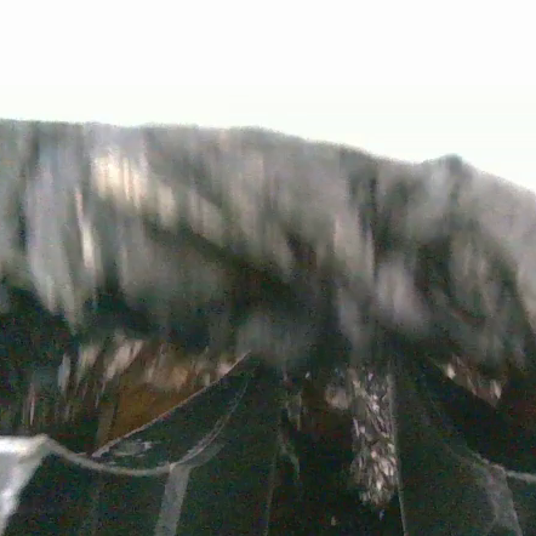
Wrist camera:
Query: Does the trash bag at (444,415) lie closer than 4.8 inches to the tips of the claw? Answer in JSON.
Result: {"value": true}
